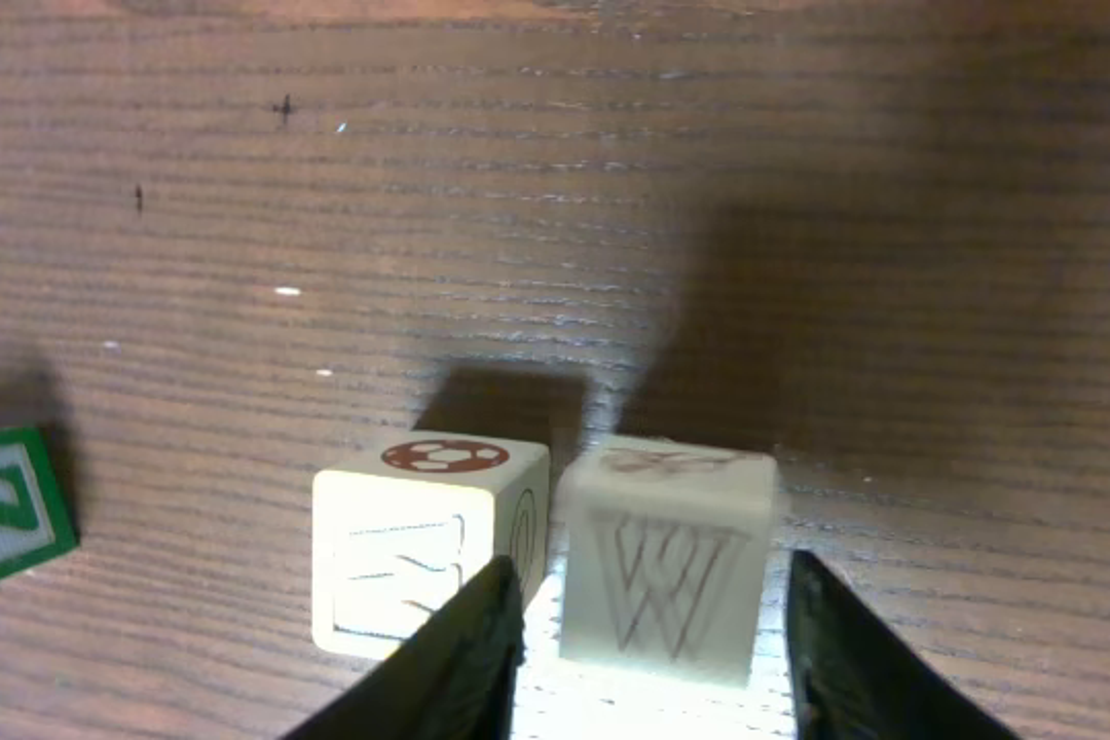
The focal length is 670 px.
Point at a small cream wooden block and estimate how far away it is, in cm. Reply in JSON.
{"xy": [430, 504], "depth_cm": 10.0}
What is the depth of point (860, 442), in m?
0.118
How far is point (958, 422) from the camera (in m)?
0.116
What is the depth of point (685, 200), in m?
0.119
